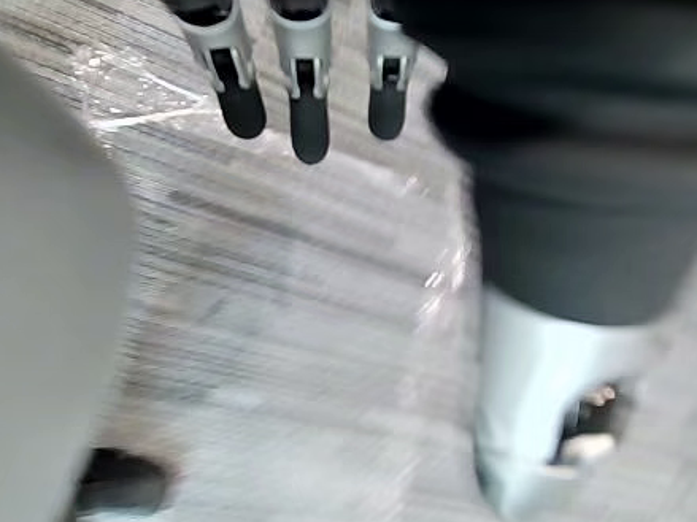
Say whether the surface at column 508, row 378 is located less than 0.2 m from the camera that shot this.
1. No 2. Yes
2.

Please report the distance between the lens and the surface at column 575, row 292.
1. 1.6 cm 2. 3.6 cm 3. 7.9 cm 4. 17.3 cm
3.

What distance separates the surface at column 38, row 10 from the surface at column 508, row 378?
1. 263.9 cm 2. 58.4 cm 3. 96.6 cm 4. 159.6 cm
2.

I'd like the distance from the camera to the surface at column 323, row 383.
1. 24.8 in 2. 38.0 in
1.

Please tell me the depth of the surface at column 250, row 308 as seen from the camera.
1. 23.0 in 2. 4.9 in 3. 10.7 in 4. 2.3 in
1.

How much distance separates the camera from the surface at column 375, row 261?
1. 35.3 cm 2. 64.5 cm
2.

